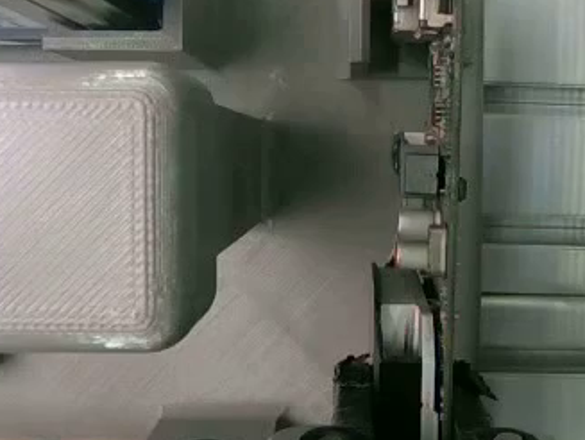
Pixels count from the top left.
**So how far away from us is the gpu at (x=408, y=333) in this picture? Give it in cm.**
13.4cm.

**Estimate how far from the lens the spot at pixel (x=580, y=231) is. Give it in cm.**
20.8cm.

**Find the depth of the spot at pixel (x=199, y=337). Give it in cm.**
21.6cm.

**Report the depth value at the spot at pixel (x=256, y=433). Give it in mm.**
204mm.

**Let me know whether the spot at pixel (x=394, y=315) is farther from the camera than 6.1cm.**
Yes.

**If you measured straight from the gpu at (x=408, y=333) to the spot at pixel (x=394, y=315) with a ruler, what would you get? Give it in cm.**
0.5cm.

